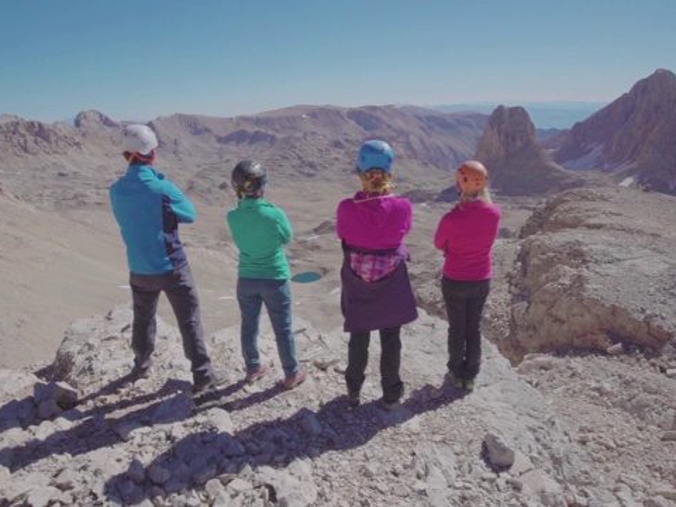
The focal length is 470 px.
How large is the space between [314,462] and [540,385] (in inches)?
198

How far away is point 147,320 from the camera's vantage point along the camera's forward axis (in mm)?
5263

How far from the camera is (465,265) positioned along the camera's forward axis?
5.10m

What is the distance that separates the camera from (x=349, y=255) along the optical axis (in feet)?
15.0

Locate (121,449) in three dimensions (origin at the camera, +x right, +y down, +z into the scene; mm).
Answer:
(-1853, 1686, 4018)

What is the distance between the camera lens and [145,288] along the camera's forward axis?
4.88 metres

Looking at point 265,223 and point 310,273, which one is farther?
point 310,273

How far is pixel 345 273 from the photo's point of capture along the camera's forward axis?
4.63m

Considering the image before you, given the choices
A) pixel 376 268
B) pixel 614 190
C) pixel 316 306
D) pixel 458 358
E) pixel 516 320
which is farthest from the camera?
pixel 316 306

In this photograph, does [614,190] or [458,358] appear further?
[614,190]

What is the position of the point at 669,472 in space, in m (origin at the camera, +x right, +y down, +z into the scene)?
(3.93, 2.59, 5.48)

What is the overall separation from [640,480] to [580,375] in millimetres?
2685

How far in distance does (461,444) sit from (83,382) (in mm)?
4337

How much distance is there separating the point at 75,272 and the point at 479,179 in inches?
1298

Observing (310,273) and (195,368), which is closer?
(195,368)

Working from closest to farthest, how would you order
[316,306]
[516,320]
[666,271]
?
[666,271], [516,320], [316,306]

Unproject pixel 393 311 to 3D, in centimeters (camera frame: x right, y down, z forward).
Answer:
(55, 57, 458)

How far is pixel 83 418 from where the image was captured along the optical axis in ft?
15.4

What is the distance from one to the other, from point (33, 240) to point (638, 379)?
38.5 metres

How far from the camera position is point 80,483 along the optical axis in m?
3.59

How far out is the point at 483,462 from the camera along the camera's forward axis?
445 cm

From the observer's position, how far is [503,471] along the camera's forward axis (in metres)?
4.41

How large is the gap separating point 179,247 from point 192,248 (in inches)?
1820
